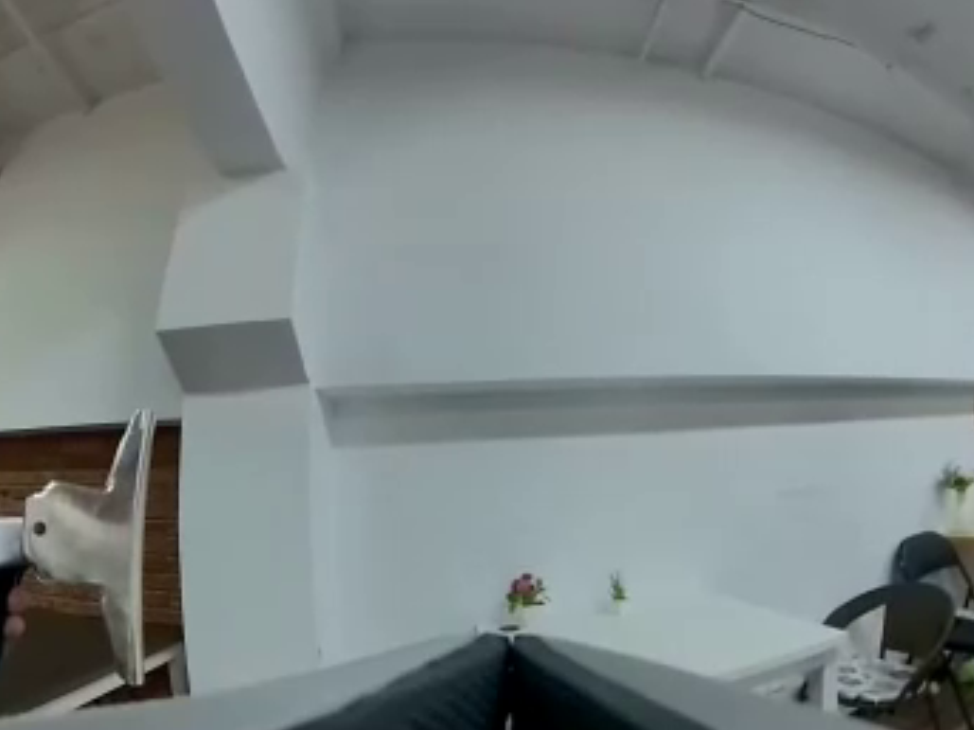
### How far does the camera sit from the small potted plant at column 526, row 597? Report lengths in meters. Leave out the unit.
1.181

